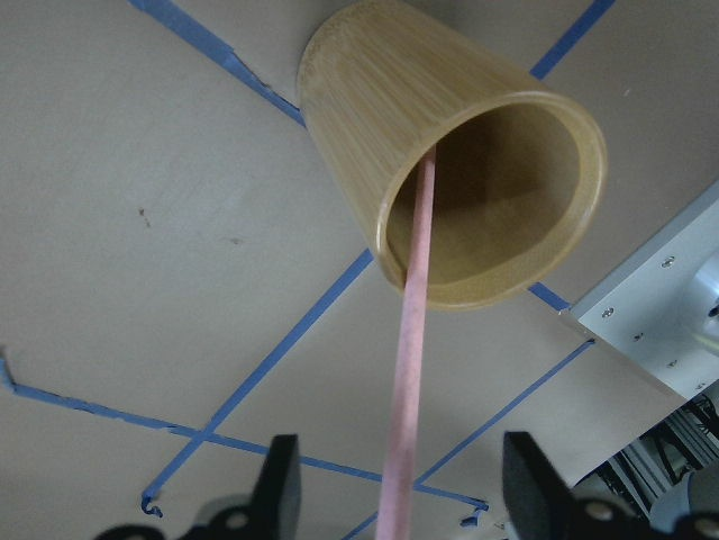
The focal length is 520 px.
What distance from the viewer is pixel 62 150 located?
0.802ft

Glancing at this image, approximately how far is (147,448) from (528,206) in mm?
333

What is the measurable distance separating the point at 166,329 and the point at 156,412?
8.0cm

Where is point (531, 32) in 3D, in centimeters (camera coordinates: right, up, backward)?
(8.9, 12.4, -27.3)

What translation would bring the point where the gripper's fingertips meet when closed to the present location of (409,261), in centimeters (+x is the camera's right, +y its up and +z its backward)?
(0.5, 6.1, -2.2)

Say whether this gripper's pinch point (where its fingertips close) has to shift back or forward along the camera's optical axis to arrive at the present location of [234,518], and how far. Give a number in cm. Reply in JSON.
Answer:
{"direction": "back", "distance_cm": 5.3}

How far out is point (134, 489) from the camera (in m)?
0.418

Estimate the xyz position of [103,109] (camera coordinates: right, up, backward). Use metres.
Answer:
(-0.118, 0.073, -0.239)

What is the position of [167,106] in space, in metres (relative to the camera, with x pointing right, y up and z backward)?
(-0.091, 0.077, -0.245)

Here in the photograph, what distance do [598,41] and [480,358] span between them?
0.826ft

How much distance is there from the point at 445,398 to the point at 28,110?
1.208 ft

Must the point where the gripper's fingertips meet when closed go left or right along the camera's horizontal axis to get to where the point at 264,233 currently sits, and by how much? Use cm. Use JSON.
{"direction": "left", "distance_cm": 6.8}

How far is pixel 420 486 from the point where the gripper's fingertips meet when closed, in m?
0.424

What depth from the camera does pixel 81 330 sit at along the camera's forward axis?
0.310 meters

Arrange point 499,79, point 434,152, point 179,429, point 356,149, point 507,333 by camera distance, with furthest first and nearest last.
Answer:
point 507,333 > point 179,429 > point 434,152 > point 356,149 > point 499,79

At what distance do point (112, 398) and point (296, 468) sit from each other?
261 mm

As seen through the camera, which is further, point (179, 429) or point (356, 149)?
point (179, 429)

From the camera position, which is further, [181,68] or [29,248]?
[29,248]

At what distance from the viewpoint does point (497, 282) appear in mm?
198

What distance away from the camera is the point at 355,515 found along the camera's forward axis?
549mm

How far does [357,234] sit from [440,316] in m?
0.108

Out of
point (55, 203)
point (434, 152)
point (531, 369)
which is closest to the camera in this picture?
point (434, 152)

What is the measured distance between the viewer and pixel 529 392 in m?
0.491

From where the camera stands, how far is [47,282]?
284 millimetres

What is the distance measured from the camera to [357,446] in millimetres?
468

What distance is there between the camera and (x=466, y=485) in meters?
0.573

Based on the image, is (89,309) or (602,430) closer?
(89,309)
